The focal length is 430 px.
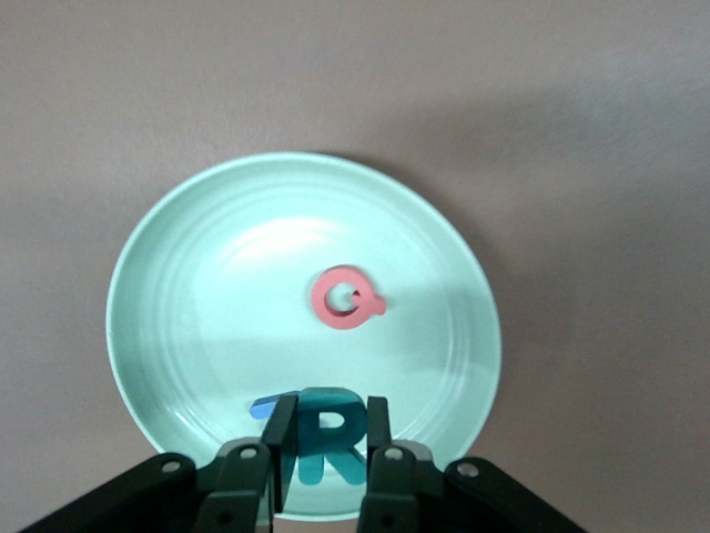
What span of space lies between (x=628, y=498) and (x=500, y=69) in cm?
25.2

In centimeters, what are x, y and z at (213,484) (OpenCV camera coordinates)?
(-3.8, 5.6, 11.3)

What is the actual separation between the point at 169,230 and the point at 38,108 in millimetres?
96

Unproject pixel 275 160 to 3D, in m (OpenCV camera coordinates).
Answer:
(-0.037, -0.050, 0.193)

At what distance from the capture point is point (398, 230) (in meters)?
0.211

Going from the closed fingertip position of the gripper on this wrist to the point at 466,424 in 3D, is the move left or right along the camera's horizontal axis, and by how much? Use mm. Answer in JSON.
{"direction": "right", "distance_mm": 66}

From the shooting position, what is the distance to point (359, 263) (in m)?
0.223

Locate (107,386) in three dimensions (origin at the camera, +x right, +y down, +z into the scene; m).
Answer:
(-0.153, 0.071, 0.260)

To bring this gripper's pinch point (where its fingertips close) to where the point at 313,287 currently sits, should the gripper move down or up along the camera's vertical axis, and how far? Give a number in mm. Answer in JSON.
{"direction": "up", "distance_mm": 54}

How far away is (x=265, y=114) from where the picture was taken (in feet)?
0.701

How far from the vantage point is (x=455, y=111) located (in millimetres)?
206

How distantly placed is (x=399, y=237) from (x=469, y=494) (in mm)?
132

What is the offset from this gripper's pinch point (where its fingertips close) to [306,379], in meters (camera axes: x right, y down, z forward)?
(-0.019, -0.001, 0.079)

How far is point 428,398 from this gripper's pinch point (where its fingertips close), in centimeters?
8.7

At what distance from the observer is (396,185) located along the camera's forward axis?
0.190m

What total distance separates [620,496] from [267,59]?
0.312m

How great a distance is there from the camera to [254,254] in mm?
227

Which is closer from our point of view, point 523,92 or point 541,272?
point 523,92

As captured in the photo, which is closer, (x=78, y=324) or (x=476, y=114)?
(x=476, y=114)

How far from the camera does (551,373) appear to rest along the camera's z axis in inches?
9.29

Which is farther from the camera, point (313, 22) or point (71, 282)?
point (71, 282)

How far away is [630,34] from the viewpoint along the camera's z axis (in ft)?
0.633

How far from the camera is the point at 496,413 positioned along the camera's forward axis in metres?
0.245

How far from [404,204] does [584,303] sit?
4.41 inches

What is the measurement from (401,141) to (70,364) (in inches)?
9.23
